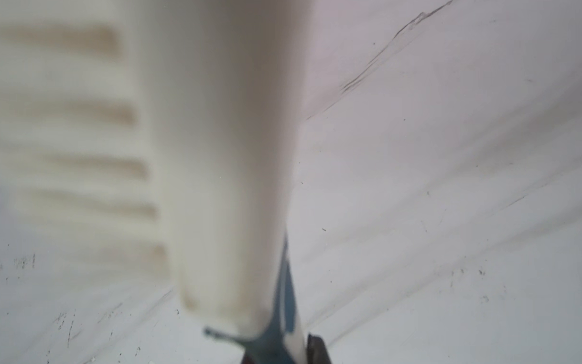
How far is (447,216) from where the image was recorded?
0.260 metres

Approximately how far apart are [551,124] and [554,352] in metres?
0.149

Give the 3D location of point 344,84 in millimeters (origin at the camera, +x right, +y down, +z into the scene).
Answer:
(52, -90, 316)

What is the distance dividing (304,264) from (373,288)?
0.064 m

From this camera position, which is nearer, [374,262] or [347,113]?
[374,262]

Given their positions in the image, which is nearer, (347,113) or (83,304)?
(347,113)

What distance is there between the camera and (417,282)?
0.260 m

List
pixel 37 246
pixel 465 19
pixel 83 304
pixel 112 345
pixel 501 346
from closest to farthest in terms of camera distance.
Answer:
1. pixel 501 346
2. pixel 465 19
3. pixel 112 345
4. pixel 83 304
5. pixel 37 246

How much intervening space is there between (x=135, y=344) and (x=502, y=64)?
445 millimetres

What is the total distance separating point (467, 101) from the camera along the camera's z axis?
0.885ft

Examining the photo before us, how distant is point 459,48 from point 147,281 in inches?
15.34

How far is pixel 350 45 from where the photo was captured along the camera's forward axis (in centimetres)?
32.1

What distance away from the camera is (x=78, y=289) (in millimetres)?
412

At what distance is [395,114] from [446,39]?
74 millimetres

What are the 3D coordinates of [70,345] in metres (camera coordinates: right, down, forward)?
(-0.279, 0.192, 0.400)

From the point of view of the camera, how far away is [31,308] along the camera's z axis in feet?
1.455

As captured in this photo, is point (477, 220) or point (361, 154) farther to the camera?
point (361, 154)

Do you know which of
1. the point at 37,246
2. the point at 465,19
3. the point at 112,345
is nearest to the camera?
the point at 465,19

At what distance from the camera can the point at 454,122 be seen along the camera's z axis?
27.0cm

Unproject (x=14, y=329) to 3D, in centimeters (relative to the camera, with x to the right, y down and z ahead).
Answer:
(-39.8, 19.7, 45.0)

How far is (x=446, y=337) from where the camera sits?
24.6cm

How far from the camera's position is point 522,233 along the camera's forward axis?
240mm
